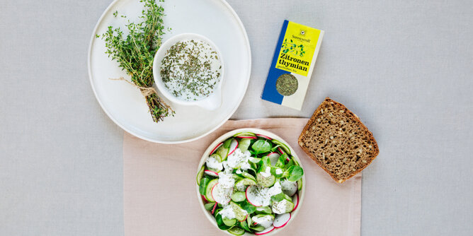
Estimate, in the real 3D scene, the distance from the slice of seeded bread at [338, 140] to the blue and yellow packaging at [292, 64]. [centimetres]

14.7 cm.

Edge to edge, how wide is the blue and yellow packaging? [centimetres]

6.7 cm.

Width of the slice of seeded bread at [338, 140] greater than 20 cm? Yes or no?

No.

